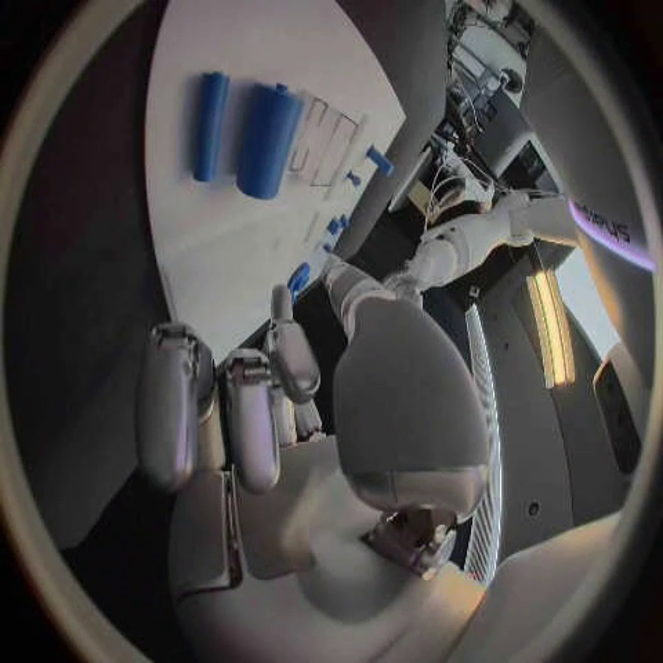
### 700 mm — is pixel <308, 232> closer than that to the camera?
Yep

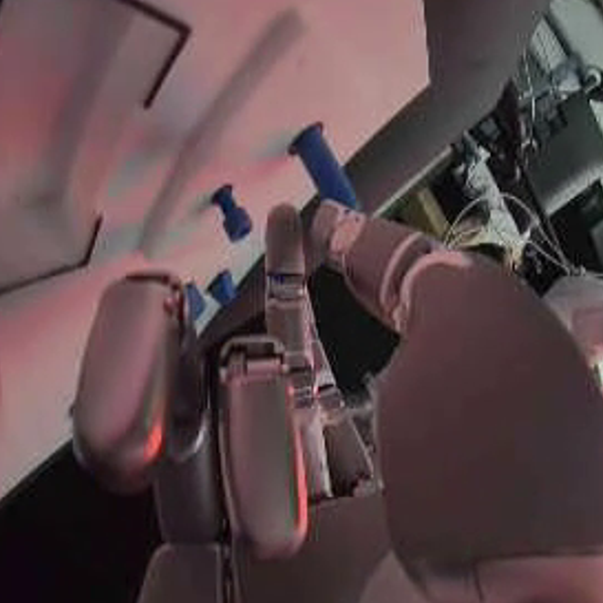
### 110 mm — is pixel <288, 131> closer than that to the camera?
Nope

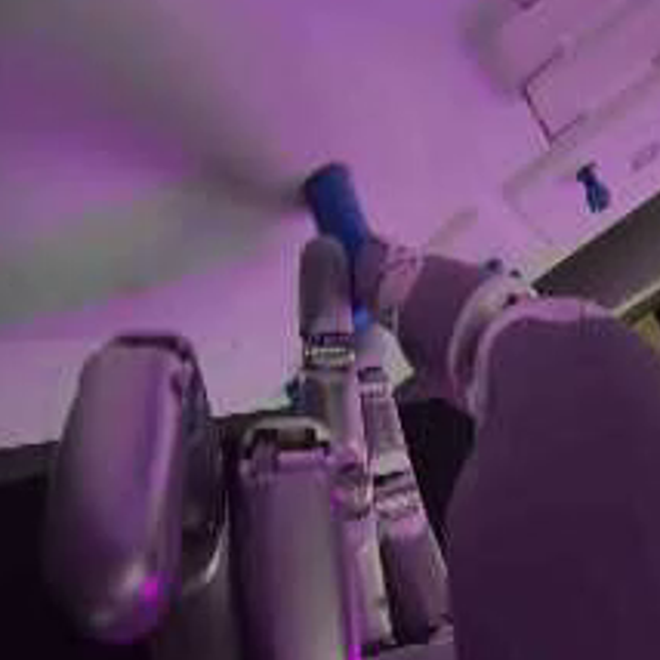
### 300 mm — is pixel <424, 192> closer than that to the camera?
Yep

